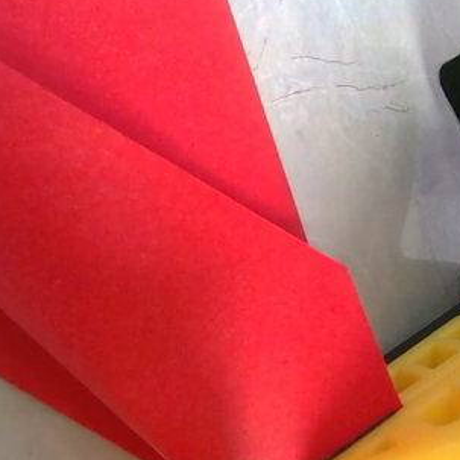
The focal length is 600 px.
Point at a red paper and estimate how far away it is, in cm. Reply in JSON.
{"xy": [213, 330], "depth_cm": 9.5}
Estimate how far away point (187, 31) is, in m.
0.096
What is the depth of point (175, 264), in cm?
8.9
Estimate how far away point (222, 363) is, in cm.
9.6
